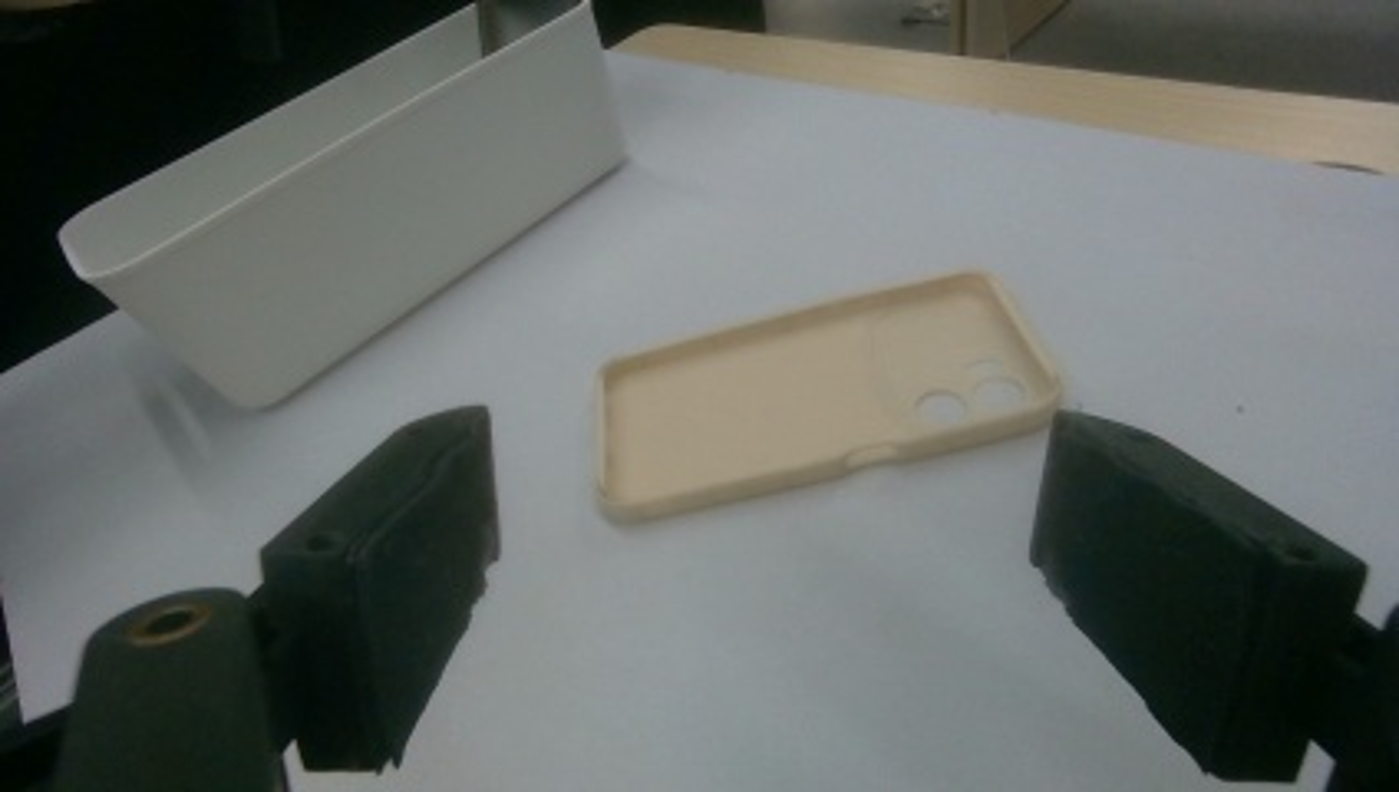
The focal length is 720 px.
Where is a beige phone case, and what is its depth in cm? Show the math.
Location: (905, 371)
Opposite edges: (602, 444), (1039, 341)
Size in pixels = √((1039 − 602)² + (444 − 341)²) = 449 px
Physical size ≈ 17.0 cm
Depth = focal length × physical size / size in pixels = 720 × 17.0 / 449 = 27.3 cm
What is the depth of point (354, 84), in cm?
41.2
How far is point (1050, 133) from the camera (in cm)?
36.4
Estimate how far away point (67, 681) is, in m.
0.269
